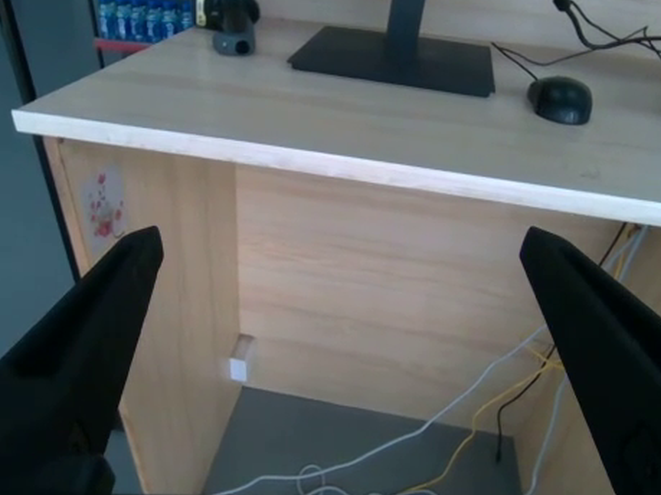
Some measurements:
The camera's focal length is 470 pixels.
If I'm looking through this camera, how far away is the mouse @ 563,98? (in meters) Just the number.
0.453
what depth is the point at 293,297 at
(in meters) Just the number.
1.014
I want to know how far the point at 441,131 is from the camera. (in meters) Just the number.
0.399
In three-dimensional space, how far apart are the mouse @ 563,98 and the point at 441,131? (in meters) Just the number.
0.145
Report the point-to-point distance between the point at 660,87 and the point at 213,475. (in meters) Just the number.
1.094
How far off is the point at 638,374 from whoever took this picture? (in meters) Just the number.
0.085
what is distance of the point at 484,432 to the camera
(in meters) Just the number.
1.167
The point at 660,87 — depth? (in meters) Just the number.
0.586
